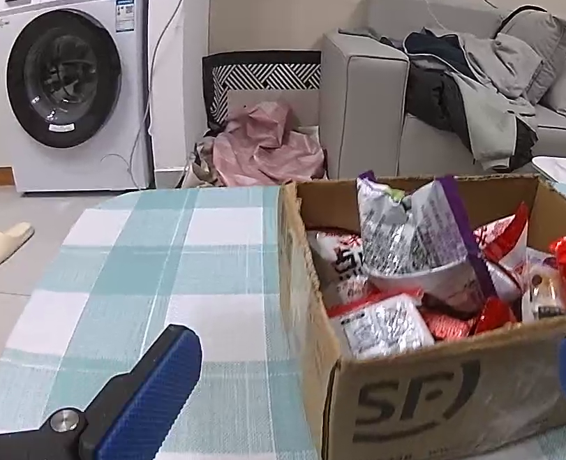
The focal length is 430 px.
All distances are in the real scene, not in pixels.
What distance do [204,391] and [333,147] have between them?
136.6 centimetres

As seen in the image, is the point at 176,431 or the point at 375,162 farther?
the point at 375,162

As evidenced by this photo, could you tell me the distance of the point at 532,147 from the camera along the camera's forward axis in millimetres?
1436

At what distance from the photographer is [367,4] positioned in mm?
1880

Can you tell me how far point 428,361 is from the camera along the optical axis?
6.32 inches

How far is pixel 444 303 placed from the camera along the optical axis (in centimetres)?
22.4

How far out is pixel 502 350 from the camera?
0.534ft

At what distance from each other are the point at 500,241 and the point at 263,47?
6.662ft

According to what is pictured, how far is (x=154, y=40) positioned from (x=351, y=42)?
29.55 inches

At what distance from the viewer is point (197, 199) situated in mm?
539

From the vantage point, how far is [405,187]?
0.303 m

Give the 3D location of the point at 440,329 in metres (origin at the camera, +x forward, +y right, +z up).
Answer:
(0.218, 0.083, -0.055)

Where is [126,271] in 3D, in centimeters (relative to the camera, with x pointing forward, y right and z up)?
(40.3, -15.6, -4.2)

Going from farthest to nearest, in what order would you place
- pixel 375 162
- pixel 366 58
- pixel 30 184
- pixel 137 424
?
pixel 30 184, pixel 375 162, pixel 366 58, pixel 137 424

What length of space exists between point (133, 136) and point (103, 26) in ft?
1.416

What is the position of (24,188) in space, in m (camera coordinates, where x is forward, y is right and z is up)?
(1.614, -1.137, 0.156)

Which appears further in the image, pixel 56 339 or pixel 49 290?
pixel 49 290

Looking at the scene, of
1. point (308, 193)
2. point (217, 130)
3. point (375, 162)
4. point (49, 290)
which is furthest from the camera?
point (217, 130)

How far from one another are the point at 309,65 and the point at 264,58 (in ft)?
0.773

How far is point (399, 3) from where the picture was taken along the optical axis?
182.8cm

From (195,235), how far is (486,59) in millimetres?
1550

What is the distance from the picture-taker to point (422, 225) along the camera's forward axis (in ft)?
0.700

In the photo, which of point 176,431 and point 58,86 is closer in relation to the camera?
point 176,431
